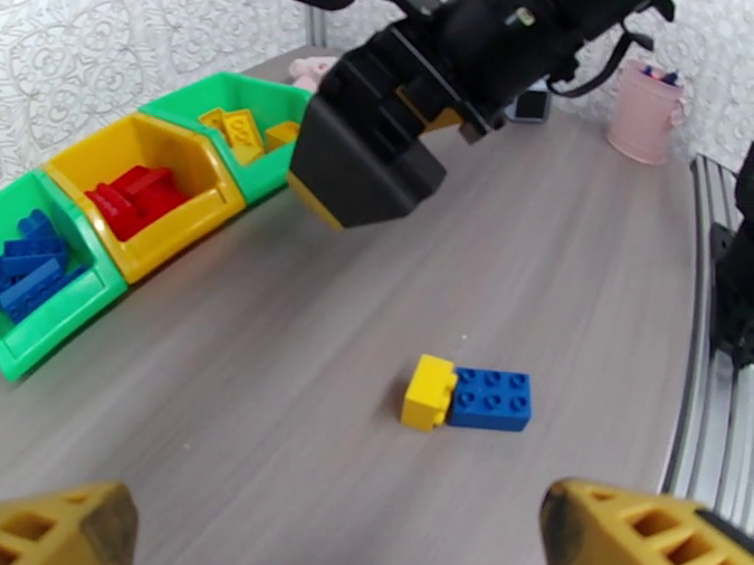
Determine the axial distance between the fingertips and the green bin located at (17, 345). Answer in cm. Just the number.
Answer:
16.8
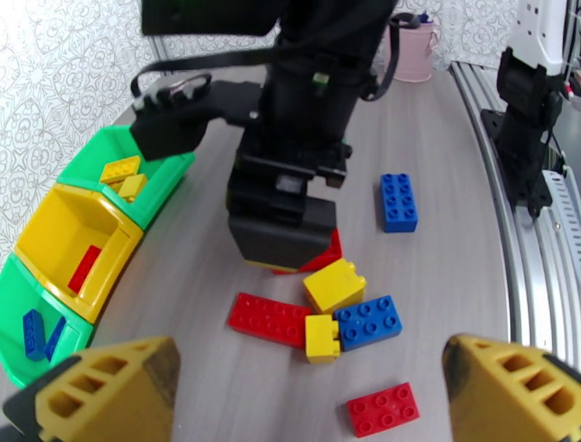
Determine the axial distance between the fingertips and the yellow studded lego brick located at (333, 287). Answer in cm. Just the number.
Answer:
11.9
